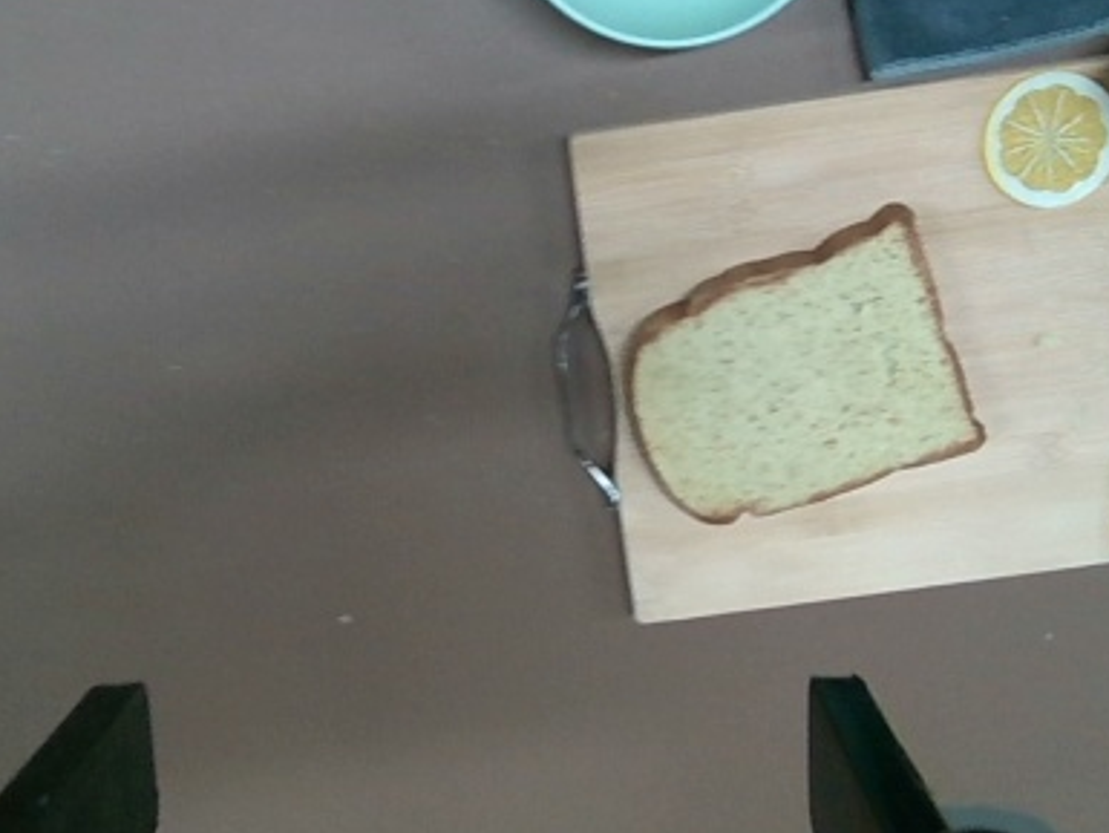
> what sideways direction should the bread move in to be centred in the image horizontally?
(A) right
(B) left
(B) left
> The direction from the cutting board located at (681, 200) to the bread in the image: down or up?
(A) up
(B) down
(B) down
> Is the bread too wide to fit between the fingers when they open to 60 mm?
(A) Yes
(B) No
(A) Yes
